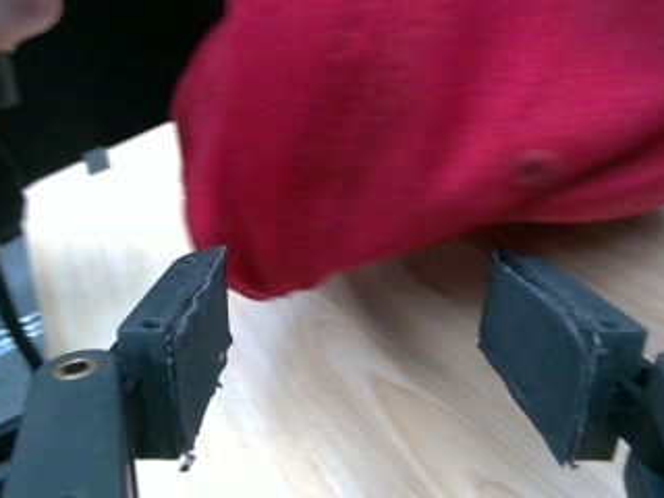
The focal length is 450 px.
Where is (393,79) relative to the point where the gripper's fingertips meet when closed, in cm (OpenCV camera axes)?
(1.0, -5.1, 0.0)

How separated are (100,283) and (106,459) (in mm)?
257

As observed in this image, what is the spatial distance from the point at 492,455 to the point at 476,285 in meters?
0.083

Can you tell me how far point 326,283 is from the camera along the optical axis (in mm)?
242

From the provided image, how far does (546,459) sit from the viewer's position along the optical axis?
0.160 meters

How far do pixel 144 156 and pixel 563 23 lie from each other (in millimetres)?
363

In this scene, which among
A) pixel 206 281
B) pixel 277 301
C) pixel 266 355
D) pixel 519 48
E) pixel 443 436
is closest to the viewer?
pixel 206 281

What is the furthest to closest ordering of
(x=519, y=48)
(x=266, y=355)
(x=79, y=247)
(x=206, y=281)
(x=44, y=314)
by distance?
(x=79, y=247)
(x=44, y=314)
(x=266, y=355)
(x=519, y=48)
(x=206, y=281)

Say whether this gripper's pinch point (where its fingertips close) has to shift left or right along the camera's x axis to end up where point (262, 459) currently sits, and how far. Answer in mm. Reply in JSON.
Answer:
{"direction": "left", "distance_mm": 33}

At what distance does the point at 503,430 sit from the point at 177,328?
0.144m

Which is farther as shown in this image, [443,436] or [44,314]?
[44,314]

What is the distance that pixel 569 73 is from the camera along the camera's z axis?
0.110 meters

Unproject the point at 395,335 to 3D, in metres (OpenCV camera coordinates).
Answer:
(0.029, 0.040, 0.210)

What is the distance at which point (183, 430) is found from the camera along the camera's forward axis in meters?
0.071

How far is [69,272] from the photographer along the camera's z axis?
0.289 m

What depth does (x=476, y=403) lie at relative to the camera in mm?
179

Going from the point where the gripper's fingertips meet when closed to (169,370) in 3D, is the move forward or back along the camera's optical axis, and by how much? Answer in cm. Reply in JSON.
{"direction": "back", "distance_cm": 4.4}

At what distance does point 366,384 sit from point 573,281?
123mm

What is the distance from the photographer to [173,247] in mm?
289

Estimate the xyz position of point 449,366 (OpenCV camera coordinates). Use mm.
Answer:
(50, 50, 193)

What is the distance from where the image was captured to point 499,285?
3.72 inches

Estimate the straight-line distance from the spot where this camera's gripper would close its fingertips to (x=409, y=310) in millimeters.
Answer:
114

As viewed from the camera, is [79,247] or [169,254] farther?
[79,247]

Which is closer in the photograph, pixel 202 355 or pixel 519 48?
pixel 202 355

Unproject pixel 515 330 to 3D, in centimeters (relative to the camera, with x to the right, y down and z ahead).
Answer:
(3.6, 1.6, 9.0)

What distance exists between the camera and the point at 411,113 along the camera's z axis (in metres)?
0.116
